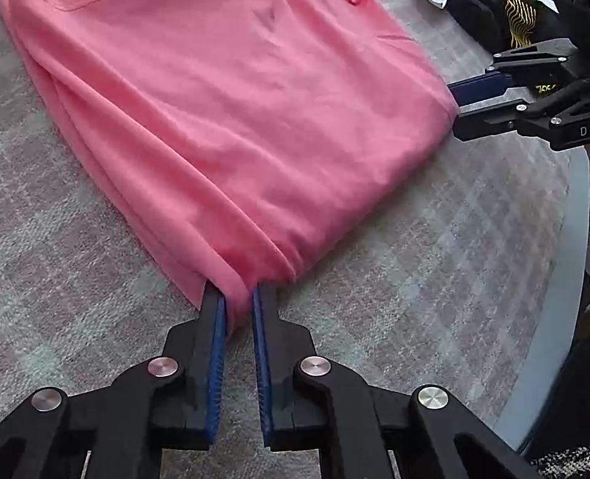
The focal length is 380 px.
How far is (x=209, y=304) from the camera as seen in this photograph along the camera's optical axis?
4.21 inches

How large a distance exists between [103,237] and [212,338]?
0.05 meters

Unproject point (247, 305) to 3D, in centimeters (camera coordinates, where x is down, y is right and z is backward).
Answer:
(2.1, -1.5, -12.0)

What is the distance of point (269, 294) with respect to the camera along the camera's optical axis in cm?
11.5

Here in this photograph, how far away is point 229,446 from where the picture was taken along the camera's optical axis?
0.11 m

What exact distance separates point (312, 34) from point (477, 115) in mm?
115

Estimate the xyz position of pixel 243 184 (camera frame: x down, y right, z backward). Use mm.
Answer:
(-19, -18, -130)

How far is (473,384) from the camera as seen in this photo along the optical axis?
0.17 m

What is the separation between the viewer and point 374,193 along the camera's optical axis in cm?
16.0

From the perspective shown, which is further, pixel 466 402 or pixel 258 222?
pixel 466 402

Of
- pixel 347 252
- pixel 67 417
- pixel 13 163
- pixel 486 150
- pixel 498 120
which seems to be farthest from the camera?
pixel 486 150

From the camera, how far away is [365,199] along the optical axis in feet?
0.51

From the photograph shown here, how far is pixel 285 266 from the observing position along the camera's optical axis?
0.419ft

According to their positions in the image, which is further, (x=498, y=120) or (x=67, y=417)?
(x=498, y=120)

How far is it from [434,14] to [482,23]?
87 mm

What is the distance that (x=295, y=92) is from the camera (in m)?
0.16

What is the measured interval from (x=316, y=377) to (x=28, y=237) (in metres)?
0.09

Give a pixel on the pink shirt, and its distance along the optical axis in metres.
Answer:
(222, 71), 0.144 metres
